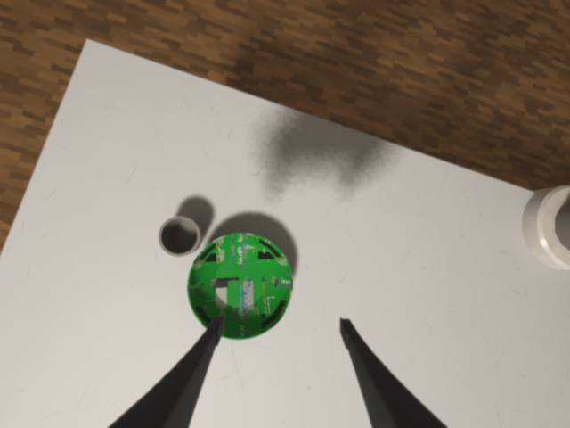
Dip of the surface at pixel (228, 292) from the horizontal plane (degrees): 0
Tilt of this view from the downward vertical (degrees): 11
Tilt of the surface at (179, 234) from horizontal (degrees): 0
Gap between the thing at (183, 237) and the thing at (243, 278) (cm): 0.5
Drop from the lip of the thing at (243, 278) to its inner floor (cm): 2.9
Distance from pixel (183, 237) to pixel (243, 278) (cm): 6.7
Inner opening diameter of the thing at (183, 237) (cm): 2.8
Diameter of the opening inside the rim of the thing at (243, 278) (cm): 8.5
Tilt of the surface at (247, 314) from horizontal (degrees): 40
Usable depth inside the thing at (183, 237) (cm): 3.1
